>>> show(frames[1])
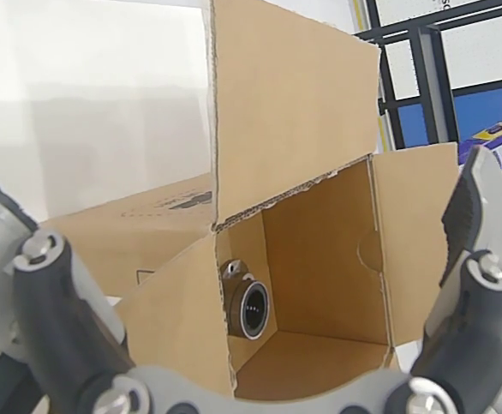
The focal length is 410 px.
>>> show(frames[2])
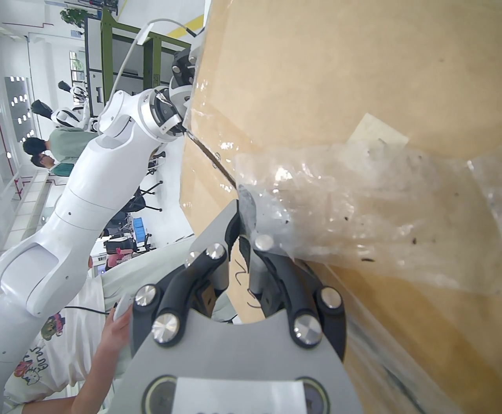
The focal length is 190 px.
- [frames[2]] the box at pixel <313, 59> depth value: 7.8 cm
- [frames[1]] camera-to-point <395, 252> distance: 48.2 cm
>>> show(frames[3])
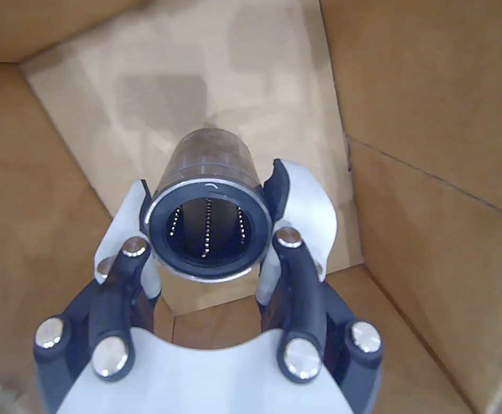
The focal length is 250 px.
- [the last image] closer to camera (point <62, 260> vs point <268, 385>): point <268, 385>
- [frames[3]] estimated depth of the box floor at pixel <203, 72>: 17.1 cm
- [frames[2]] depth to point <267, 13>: 9.1 cm
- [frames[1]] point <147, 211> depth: 29.2 cm
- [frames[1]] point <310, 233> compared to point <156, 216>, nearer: point <156, 216>
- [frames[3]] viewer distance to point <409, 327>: 22.3 cm
